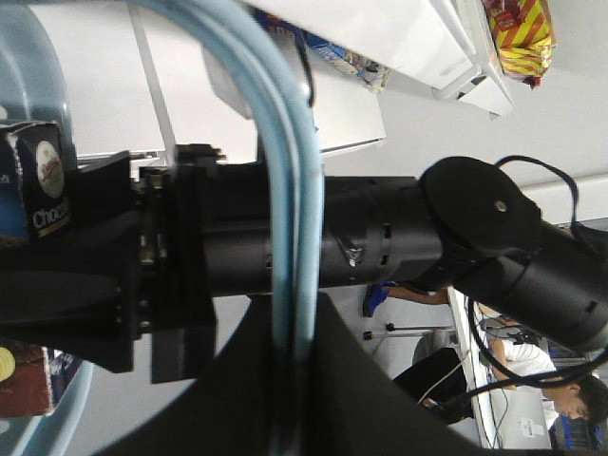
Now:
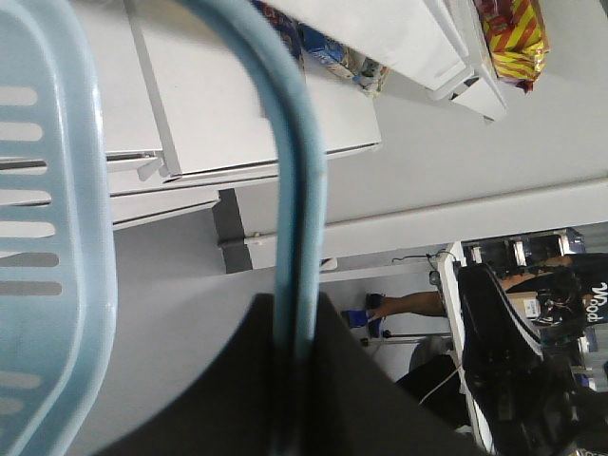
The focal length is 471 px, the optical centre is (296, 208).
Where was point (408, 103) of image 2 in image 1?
[413, 97]
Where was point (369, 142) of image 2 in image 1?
[373, 138]
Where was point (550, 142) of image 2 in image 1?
[556, 137]
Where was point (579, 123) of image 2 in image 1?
[585, 117]
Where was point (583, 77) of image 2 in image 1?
[591, 71]
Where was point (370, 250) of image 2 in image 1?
hidden
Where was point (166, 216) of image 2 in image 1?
hidden
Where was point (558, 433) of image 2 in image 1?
moved
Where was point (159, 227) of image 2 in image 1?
hidden
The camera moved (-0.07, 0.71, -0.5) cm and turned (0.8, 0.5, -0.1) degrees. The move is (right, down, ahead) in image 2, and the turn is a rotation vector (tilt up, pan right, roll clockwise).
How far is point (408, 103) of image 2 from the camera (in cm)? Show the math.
Match in image 1: (413, 97)
Lens distortion: small
With the camera's turn undone = (413, 97) rotated by (-0.8, -0.5, 0.1) degrees = (408, 104)
Disparity in y = 104 - 103 = 1 px, too small to triangulate
Depth by eye: about 135.5 cm
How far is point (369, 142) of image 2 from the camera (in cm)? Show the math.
Match in image 1: (373, 138)
Lens distortion: small
With the camera's turn undone = (373, 138) rotated by (-0.8, -0.5, 0.1) degrees = (369, 145)
Disparity in y = 145 - 142 = 3 px, too small to triangulate
Depth by eye: about 115.1 cm
